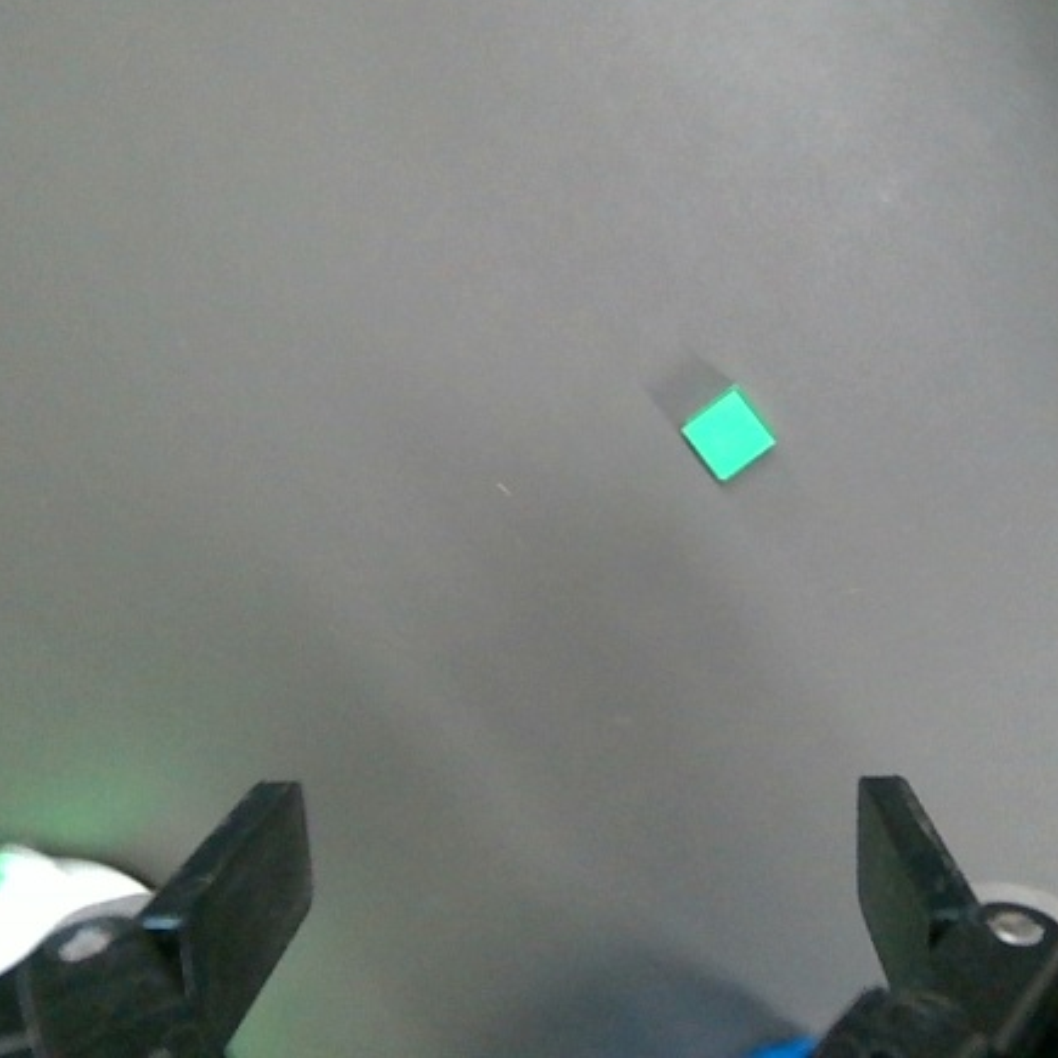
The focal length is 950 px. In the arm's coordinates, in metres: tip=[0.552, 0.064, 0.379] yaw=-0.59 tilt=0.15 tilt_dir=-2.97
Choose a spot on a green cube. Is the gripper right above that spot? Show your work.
Green cube: at (726, 431)
Going straight down, the gripper lands at: (698, 466)
Error right in the picture ≈ 0.016 m
Error up in the picture ≈ 0.021 m
Picture right, in the arm's axes = (cos(yaw), sin(yaw)) = (cos(-0.59), sin(-0.59)) = (0.831, -0.556)
Picture up, in the arm's axes = (-sin(yaw), cos(yaw)) = (0.556, 0.831)
Move = error right × picture right + error up × picture up = 0.016 × (0.831, -0.556) + 0.021 × (0.556, 0.831) = (0.025, 0.009) m
Goal = tip + move = (0.552, 0.064) + (0.025, 0.009) = (0.577, 0.073) m
Distance to move = √(0.025² + 0.009²) = 0.027 m
Lined up (within 0.02 m)? 0.027 ≥ 0.02, so no
